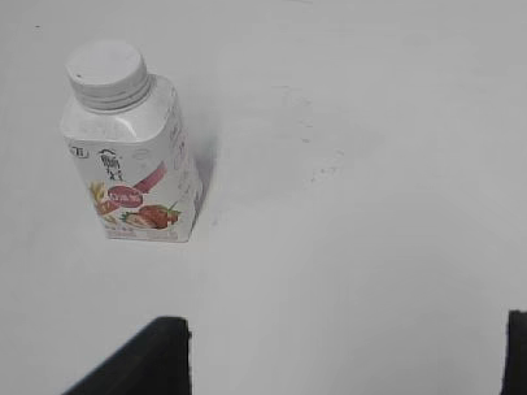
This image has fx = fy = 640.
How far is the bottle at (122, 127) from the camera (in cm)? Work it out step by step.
Actual size ≈ 12.6 cm
Endpoints: (99, 42), (154, 240)
Apparent size = √((154 - 99)² + (240 - 42)²) = 205 px
Depth = focal length × actual size / apparent size = 640 × 12.6 / 205 = 39.3 cm
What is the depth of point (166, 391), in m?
0.10
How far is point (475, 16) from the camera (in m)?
0.57
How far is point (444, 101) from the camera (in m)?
0.50
